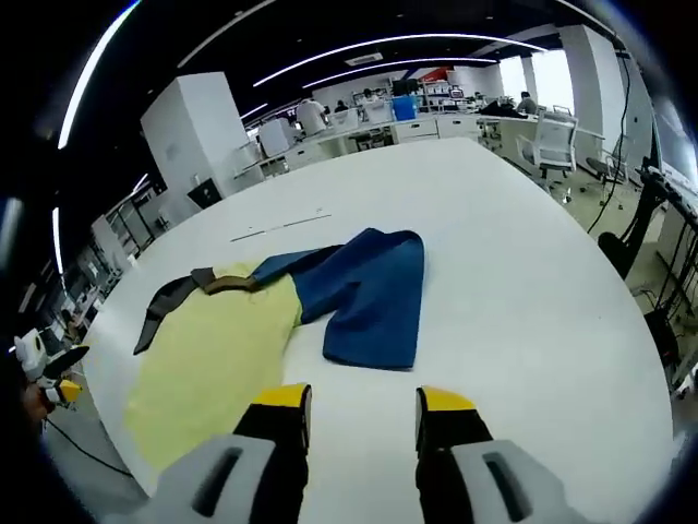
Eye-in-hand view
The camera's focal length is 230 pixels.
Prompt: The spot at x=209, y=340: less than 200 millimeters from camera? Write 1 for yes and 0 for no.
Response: 0

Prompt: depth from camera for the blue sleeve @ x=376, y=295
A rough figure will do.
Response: 240 millimeters.

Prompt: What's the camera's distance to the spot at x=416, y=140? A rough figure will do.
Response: 1821 millimeters.

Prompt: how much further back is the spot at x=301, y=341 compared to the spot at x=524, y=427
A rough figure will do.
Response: 123 millimeters.

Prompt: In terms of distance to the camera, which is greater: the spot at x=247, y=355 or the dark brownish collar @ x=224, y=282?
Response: The dark brownish collar @ x=224, y=282.

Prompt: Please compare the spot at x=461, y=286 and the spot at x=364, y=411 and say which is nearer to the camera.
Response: The spot at x=364, y=411.

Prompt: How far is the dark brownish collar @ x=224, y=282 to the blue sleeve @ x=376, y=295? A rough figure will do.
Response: 278 millimeters.

